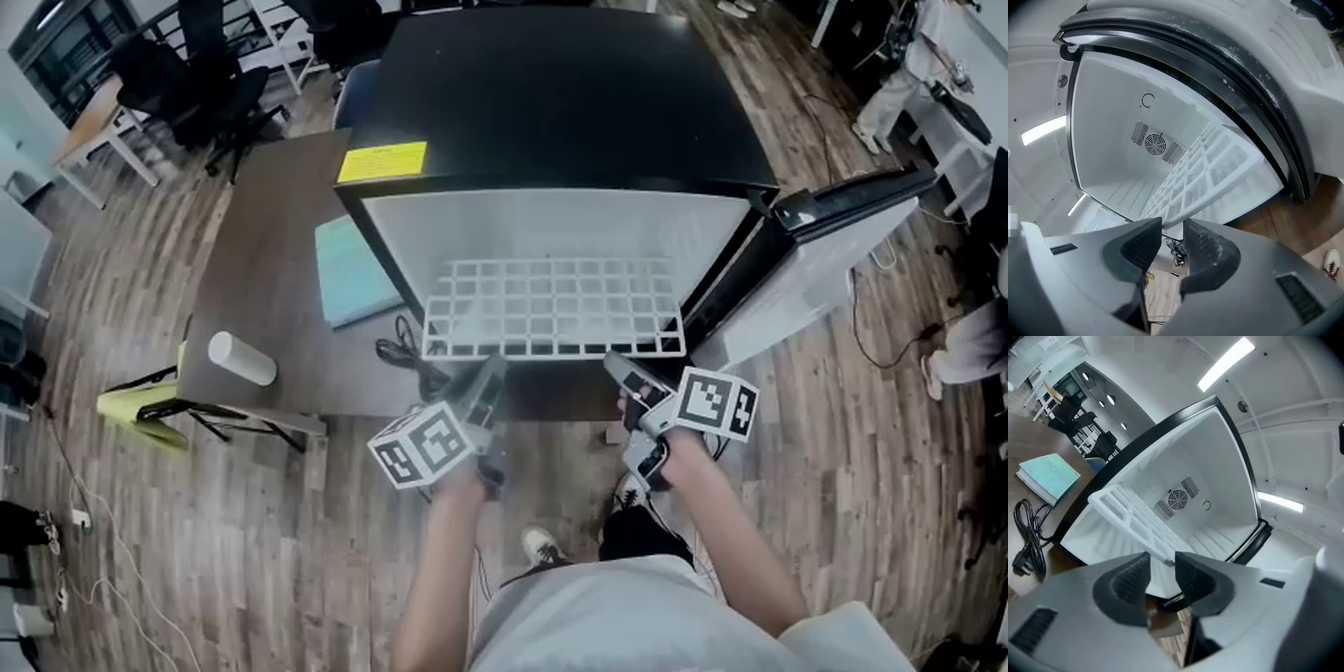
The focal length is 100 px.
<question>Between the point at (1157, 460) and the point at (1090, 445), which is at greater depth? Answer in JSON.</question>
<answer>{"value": "point at (1090, 445)"}</answer>
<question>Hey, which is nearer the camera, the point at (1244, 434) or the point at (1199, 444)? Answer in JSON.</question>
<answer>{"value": "point at (1199, 444)"}</answer>
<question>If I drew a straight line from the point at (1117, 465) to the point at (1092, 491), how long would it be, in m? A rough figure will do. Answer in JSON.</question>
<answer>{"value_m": 0.05}</answer>
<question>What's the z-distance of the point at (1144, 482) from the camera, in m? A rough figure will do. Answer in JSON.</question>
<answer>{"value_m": 0.33}</answer>
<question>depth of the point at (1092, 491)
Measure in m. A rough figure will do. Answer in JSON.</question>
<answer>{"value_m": 0.12}</answer>
